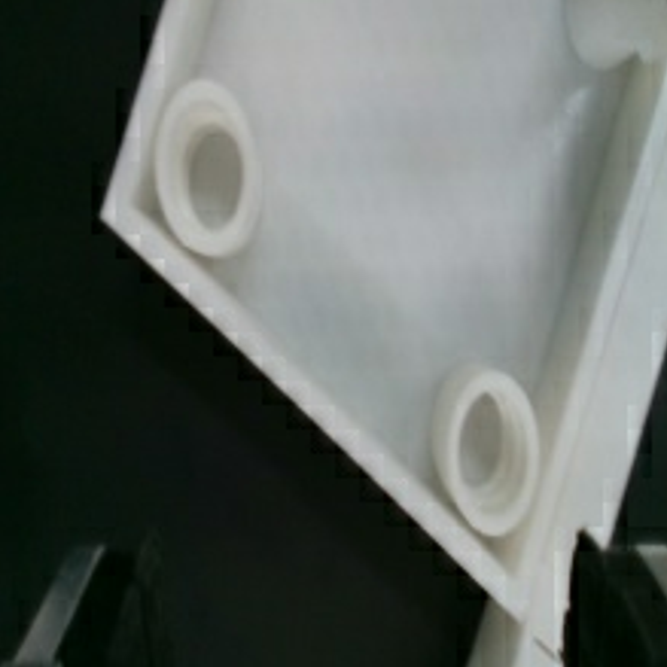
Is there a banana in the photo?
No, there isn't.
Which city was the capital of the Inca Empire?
Cusco
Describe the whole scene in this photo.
A white panel with raised edges sits at an angle against a very dark background. Round, hollow, ring-like sockets stand near its corners. Parts of a dark gripper show at the lower left and lower right.
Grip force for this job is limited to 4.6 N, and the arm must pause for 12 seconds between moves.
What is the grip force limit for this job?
4.6 N
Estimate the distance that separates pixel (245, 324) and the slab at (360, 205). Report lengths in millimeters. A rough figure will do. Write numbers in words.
Fifty-eight millimetres
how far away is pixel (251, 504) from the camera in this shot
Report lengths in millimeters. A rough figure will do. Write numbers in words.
One hundred ninety-six millimetres
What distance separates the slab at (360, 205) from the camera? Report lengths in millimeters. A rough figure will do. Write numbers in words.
One hundred ninety-five millimetres
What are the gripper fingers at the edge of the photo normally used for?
They are used to grasp and hold objects.
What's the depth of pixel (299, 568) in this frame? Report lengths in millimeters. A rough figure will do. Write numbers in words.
One hundred ninety-eight millimetres
